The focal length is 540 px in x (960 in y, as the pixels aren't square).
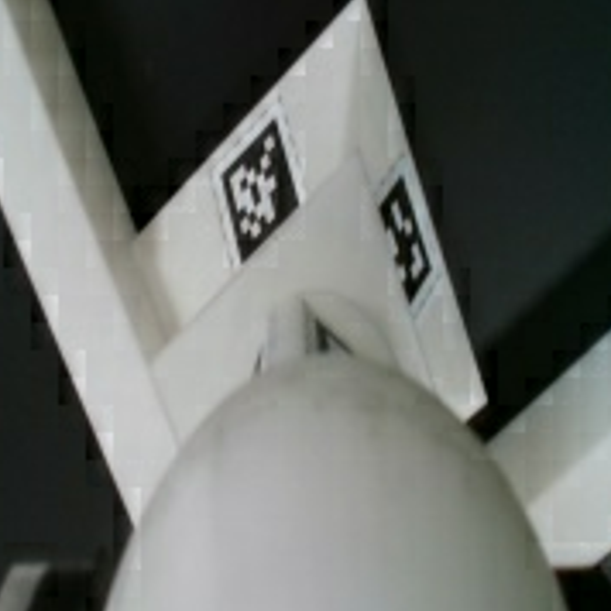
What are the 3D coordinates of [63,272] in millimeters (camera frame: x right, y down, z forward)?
(-71, -5, 157)

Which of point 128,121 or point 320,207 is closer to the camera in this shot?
point 320,207

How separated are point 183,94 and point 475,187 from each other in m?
0.099

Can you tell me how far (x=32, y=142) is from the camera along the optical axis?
15.2 cm

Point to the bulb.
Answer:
[324, 540]

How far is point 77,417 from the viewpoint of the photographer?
0.195 metres

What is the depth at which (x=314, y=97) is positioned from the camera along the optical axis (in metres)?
0.168

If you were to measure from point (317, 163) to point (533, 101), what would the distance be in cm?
7.2

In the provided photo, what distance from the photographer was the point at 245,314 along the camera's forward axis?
128mm

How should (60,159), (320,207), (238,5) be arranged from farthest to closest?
1. (238,5)
2. (60,159)
3. (320,207)

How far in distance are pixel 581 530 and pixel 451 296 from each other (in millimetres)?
55

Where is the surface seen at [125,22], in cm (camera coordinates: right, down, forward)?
(-5.9, -5.2, 17.5)

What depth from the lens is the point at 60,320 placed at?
0.159 m

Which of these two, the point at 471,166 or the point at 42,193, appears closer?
the point at 42,193

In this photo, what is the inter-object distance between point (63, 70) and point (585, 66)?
0.546 feet

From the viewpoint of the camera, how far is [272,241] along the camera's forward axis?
0.416 feet

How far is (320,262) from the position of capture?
12.5 centimetres

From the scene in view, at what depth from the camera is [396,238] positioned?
0.169 metres
